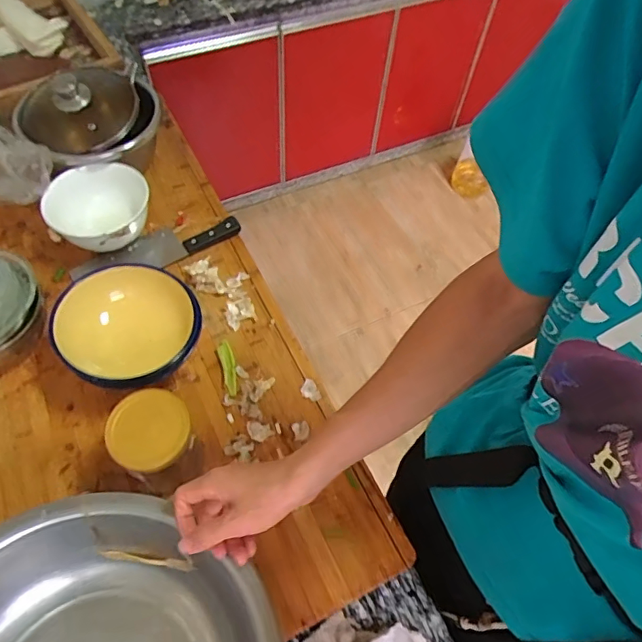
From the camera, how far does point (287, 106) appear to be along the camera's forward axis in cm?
162.9

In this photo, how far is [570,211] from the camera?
29.6cm

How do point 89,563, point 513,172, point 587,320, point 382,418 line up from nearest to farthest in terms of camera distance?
point 587,320 < point 513,172 < point 382,418 < point 89,563

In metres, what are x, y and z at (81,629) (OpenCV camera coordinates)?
(-0.247, 0.318, 0.504)

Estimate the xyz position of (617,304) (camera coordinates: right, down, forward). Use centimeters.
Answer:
(15.6, -0.8, 26.1)

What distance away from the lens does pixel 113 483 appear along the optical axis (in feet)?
2.006

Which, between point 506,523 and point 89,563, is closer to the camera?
point 506,523

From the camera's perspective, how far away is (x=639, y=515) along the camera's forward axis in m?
0.271

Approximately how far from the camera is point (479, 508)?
1.559 ft

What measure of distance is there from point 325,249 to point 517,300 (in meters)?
1.395

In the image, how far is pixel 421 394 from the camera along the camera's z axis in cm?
41.0

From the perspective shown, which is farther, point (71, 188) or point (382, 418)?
point (71, 188)

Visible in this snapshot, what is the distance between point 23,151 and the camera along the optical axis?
710 millimetres

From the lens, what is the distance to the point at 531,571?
1.395 ft

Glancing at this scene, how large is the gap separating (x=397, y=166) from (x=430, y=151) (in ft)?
0.501

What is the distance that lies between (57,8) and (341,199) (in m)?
1.031

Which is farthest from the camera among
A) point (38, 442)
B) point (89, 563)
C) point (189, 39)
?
point (189, 39)

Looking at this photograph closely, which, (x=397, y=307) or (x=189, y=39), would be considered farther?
(x=397, y=307)

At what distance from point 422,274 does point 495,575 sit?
1.292m

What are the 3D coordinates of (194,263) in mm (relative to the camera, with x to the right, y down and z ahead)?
(-196, -89, 760)

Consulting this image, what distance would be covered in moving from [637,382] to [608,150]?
124 millimetres

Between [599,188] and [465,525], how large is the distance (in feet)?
1.172

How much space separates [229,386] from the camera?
2.182 ft
